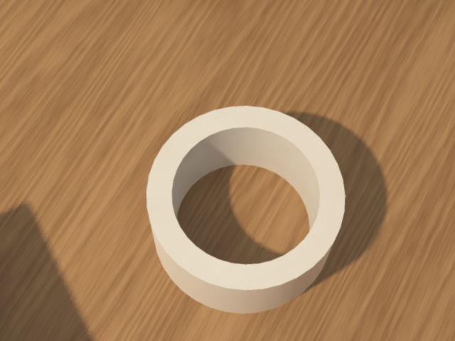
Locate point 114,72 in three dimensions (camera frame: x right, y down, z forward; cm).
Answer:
(-7.0, -6.1, 48.1)

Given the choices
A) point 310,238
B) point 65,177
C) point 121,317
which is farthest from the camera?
point 65,177

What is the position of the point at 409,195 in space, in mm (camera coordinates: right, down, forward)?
(105, 14, 451)

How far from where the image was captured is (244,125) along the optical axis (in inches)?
16.28

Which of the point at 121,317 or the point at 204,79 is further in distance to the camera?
the point at 204,79

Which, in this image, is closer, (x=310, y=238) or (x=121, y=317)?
(x=310, y=238)

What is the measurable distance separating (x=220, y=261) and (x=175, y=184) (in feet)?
0.171

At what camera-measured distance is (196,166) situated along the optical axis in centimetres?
43.4

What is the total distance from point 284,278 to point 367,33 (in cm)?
19.2

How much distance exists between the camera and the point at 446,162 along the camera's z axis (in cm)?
46.0

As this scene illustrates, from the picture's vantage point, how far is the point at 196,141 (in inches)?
16.12

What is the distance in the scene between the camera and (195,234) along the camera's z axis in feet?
1.440

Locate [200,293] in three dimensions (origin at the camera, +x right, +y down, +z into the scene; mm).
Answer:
(-14, 64, 405)

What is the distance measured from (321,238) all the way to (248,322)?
67 millimetres

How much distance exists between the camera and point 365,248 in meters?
0.437

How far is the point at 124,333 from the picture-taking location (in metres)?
0.416

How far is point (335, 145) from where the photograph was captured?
1.519ft

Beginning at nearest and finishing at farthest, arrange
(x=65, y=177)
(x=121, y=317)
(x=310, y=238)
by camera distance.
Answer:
1. (x=310, y=238)
2. (x=121, y=317)
3. (x=65, y=177)

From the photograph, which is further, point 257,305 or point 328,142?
point 328,142

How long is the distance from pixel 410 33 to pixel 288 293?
0.647 ft

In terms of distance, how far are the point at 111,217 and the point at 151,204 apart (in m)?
0.056

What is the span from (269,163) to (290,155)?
0.027 m

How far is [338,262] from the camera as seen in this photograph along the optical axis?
0.433 metres
